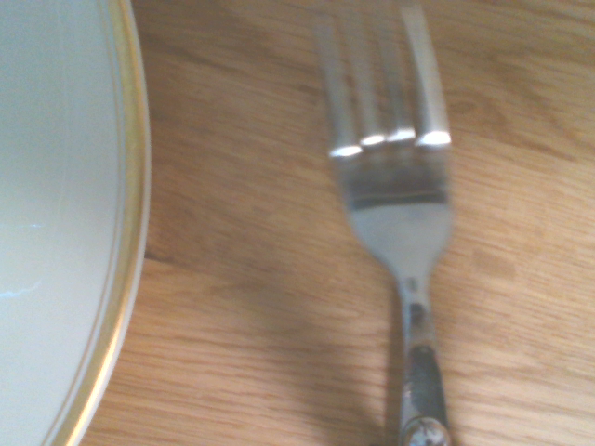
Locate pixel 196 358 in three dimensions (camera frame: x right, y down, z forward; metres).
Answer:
(-0.025, 0.035, 0.140)

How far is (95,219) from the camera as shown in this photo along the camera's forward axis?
11.9 cm

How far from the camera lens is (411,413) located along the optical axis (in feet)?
0.448

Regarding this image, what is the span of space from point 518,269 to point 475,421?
39 mm

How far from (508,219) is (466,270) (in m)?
0.016

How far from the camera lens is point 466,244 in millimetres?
138

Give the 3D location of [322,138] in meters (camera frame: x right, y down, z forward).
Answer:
(0.006, -0.019, 0.137)

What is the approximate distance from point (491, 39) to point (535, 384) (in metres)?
0.084

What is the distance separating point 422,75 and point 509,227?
0.042 m

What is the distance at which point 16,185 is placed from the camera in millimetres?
123

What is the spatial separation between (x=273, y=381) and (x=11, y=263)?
6.6 cm

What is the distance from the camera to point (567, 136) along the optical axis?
5.36 inches

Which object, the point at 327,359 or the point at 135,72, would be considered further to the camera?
the point at 327,359

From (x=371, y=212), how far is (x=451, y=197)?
0.064 feet

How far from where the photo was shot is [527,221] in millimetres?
137

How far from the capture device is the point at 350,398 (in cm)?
14.0

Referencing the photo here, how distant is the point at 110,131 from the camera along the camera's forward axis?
11.7 centimetres

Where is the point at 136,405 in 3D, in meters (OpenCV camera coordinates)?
(-0.040, 0.047, 0.141)

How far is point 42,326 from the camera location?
0.122 meters
